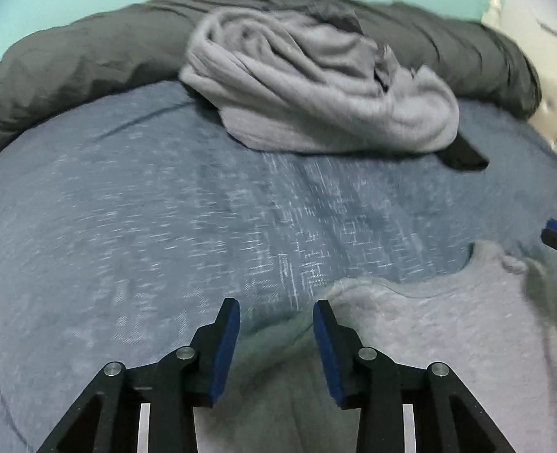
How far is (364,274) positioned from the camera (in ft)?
0.652

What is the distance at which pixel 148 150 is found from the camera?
0.866 feet

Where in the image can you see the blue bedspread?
(111, 222)

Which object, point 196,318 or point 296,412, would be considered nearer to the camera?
point 296,412

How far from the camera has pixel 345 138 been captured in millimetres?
258

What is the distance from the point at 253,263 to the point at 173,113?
0.849 feet

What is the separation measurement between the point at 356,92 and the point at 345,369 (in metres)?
0.254

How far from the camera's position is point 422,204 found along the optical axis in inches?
9.94

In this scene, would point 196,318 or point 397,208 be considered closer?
point 196,318

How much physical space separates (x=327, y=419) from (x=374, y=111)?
10.41 inches

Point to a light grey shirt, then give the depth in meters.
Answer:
(437, 352), 0.147 meters

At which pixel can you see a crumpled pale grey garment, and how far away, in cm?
(315, 83), 22.2 cm

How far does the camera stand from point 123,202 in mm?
219

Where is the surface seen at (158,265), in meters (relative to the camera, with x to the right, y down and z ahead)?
(-0.098, 0.032, 0.186)

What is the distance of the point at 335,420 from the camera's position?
11.5 cm

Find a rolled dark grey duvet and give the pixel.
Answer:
(71,68)

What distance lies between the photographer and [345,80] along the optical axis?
0.800 feet

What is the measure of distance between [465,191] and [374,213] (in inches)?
6.81

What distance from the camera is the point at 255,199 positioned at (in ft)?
0.776

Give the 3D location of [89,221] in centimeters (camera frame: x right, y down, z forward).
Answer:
(-19.4, -0.8, 20.3)

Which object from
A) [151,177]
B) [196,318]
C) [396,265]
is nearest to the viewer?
[196,318]
